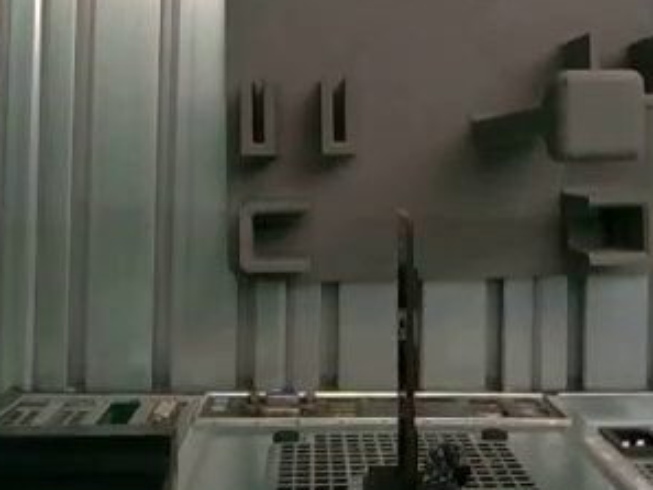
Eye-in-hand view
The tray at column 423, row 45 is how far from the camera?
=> 40.3 centimeters.
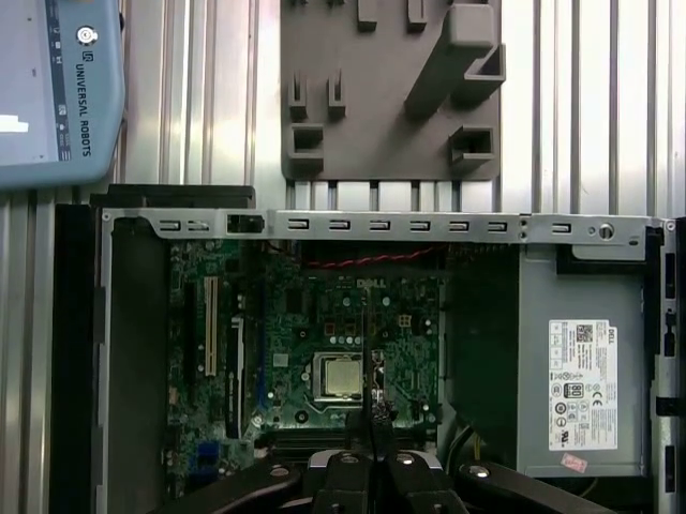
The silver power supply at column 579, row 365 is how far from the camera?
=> 25.1 centimeters.
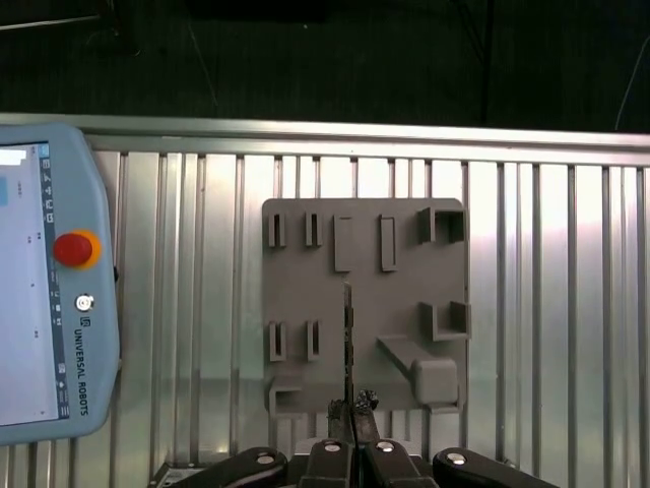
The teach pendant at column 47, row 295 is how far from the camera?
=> 37.0 centimeters.
